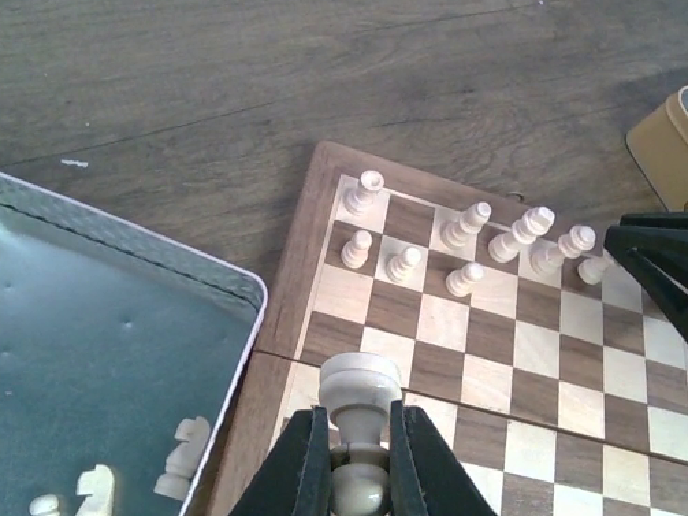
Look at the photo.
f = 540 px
(1) Depth of the spot at pixel (372,34) from the viewer? No need to be exact. Spell it out.
Solution: Four hundred twenty-five millimetres.
(2) What is the depth value of the spot at pixel (293,248)? No need to be exact. Spell it out.
Solution: Three hundred eleven millimetres.
(3) Looking at this photo, what's the depth of the spot at pixel (416,33)? No need to be exact. Spell it out.
Solution: Four hundred thirty-seven millimetres.
(4) Which sits further from the lens, the spot at pixel (465,195) or the spot at pixel (85,225)?
Solution: The spot at pixel (465,195).
(5) I'd like to know which is nearer the camera: the spot at pixel (378,156) or the spot at pixel (21,398).
Solution: The spot at pixel (21,398).
(6) Please compute the straight-line distance between the spot at pixel (372,34) and the spot at pixel (21,398). No need to be exact. Spell it out.
Solution: Three hundred forty-seven millimetres.
